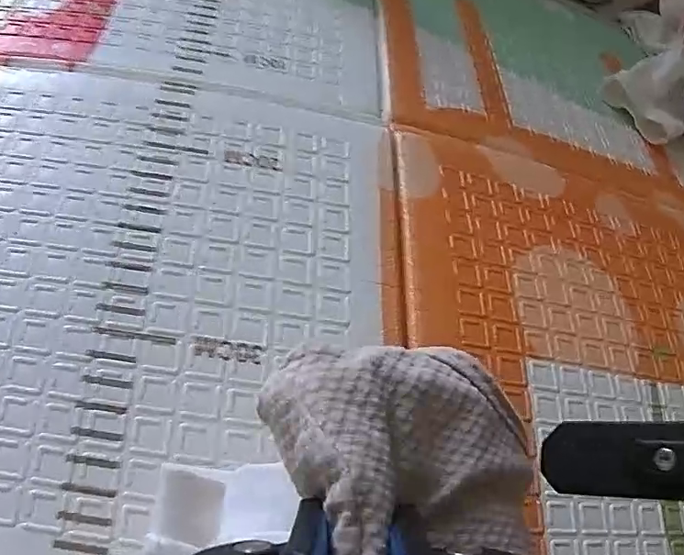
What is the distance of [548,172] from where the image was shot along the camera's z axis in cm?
41.0

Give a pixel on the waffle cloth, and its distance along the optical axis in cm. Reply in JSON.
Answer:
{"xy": [403, 438], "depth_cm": 15.3}

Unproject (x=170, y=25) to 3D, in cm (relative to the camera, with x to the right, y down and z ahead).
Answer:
(-10.9, -16.3, 41.2)

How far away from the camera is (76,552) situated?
0.673 feet

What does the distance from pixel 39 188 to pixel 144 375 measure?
110mm

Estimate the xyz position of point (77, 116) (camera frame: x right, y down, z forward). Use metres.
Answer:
(-0.134, -0.084, 0.327)

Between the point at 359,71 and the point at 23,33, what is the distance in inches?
8.48

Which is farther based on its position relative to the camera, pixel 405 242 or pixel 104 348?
pixel 405 242

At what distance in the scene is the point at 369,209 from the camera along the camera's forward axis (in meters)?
0.339

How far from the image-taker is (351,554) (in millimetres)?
132

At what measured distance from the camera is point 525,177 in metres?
0.397

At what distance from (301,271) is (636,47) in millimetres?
493

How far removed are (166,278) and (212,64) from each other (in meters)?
0.171

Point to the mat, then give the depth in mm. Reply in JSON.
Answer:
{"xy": [82, 218], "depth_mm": 290}

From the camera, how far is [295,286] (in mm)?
298

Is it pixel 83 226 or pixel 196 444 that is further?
pixel 83 226

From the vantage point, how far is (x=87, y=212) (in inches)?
11.52

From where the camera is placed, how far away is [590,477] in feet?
0.517

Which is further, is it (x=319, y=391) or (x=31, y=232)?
(x=31, y=232)
